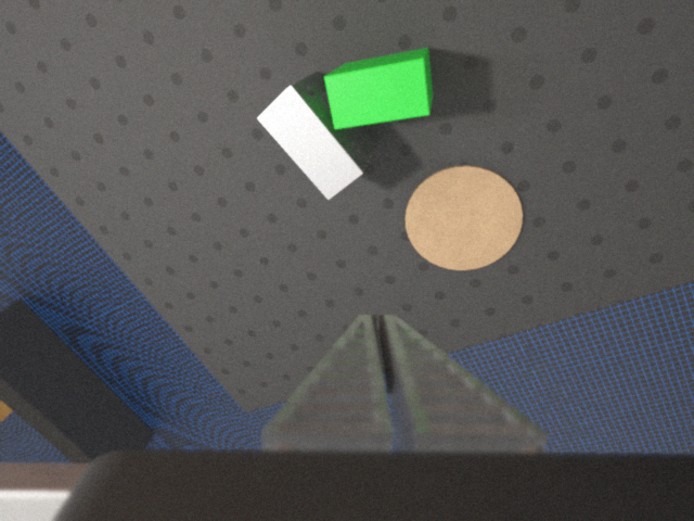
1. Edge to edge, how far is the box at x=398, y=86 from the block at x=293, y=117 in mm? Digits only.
5
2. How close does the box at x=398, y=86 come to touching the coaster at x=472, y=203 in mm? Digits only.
62
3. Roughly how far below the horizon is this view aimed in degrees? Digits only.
58
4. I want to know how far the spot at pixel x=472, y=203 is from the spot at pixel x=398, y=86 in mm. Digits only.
143
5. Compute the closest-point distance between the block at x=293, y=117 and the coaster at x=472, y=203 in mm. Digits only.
52
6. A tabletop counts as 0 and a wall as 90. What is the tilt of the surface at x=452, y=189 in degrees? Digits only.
0
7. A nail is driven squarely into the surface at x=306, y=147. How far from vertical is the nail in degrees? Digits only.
0
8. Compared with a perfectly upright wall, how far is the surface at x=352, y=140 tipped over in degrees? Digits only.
0
